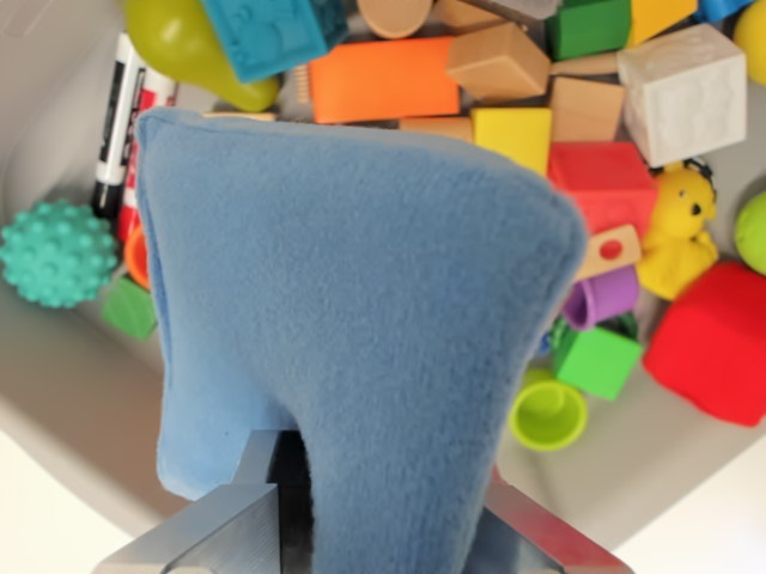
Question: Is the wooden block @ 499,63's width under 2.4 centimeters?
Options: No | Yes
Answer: No

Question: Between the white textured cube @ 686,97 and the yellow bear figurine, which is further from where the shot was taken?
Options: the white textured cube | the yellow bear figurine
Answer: the yellow bear figurine

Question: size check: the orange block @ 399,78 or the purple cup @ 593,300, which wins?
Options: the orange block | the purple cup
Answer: the orange block

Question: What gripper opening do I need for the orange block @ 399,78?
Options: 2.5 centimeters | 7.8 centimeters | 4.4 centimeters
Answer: 4.4 centimeters

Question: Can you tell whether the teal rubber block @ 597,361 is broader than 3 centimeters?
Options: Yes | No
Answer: Yes

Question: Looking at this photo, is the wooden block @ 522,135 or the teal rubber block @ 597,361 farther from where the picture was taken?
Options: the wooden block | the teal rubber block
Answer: the teal rubber block

